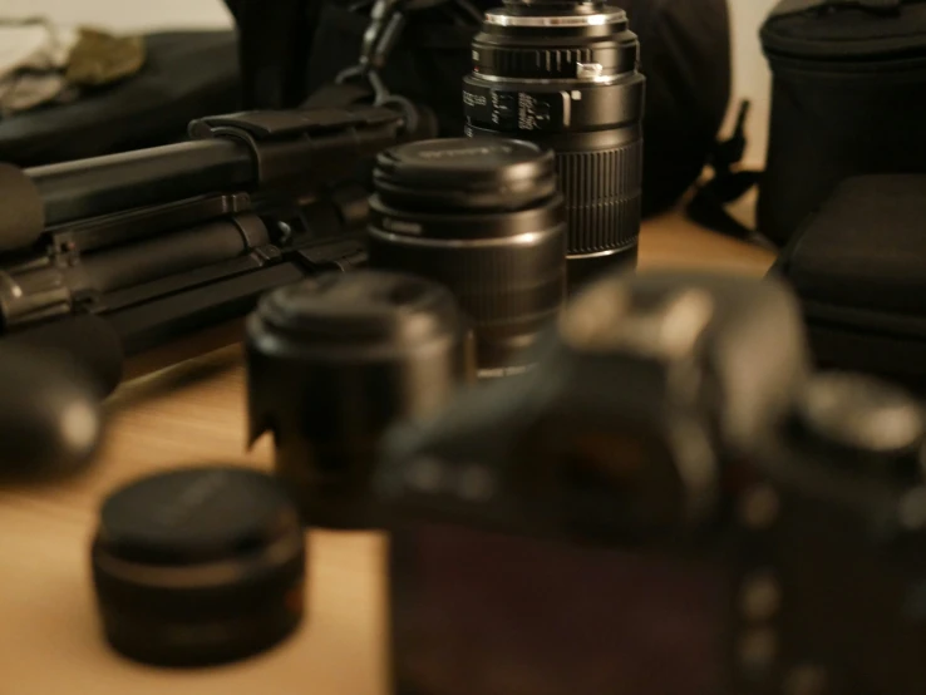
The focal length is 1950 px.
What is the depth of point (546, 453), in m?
0.503
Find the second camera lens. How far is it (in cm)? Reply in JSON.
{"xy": [477, 233], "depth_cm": 69.0}
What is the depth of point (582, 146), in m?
0.816
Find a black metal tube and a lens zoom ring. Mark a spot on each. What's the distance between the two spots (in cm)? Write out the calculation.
Black metal tube: at (141, 178), depth ≈ 75.8 cm
Lens zoom ring: at (486, 275), depth ≈ 69.6 cm
Offset in the image plane ≈ 13.9 cm
Depth offset = 75.8 − 69.6 = 6.2 cm
Straight-line distance = √(offset in the image plane² + depth offset²) = √(13.9² + 6.2²) = 15.2 cm
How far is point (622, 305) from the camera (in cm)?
52.1
